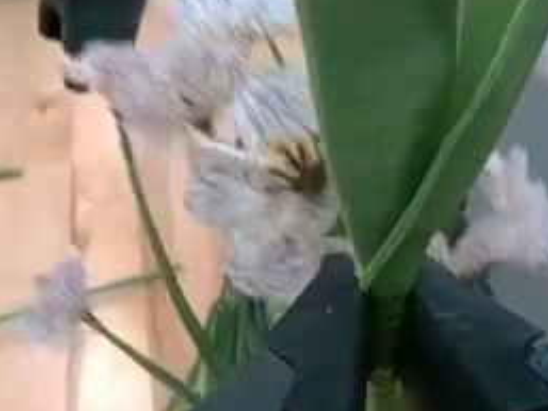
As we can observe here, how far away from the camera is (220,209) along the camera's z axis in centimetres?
14.1

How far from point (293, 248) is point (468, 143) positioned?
50mm

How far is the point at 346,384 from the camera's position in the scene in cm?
6.6

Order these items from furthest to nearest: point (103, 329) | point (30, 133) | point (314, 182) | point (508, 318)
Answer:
1. point (30, 133)
2. point (103, 329)
3. point (314, 182)
4. point (508, 318)

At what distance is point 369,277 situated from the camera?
0.304 ft

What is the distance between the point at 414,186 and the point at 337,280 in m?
0.017

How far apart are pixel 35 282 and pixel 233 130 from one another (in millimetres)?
355

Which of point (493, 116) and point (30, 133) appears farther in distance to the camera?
point (30, 133)

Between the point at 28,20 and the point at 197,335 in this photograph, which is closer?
the point at 197,335

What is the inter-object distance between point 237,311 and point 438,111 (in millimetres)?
347

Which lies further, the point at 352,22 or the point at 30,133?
the point at 30,133

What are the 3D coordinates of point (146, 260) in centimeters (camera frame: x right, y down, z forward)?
(-8.5, 3.7, 47.1)

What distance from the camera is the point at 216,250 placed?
1.553 ft

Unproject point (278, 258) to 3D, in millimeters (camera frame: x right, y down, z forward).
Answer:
(1, 10, 133)

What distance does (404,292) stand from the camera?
0.092 m

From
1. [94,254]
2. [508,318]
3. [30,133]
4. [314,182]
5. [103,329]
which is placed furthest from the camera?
[30,133]

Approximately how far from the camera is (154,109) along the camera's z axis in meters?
0.154

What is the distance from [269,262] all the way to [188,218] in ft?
1.202

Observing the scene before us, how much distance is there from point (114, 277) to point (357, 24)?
0.395 m

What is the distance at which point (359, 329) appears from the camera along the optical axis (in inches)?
3.05

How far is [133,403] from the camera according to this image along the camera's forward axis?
0.399 m

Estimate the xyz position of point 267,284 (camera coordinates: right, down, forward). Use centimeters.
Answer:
(-0.1, 1.5, 13.3)

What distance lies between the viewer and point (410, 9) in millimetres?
90
